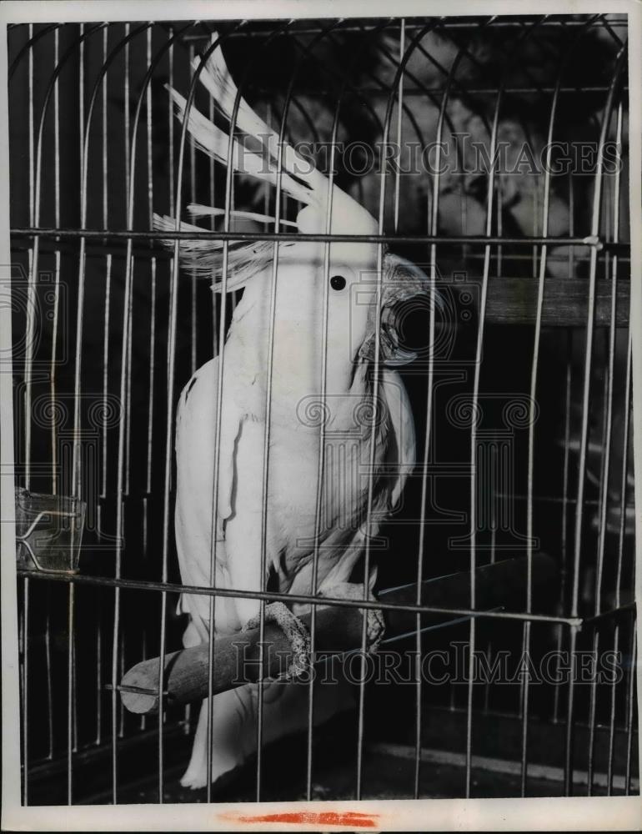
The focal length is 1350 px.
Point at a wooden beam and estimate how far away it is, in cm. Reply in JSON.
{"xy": [326, 637], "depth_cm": 79.4}
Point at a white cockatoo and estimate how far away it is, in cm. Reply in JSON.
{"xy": [289, 420], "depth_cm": 88.0}
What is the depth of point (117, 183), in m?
1.01
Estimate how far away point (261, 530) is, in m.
0.88
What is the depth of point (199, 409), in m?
0.87
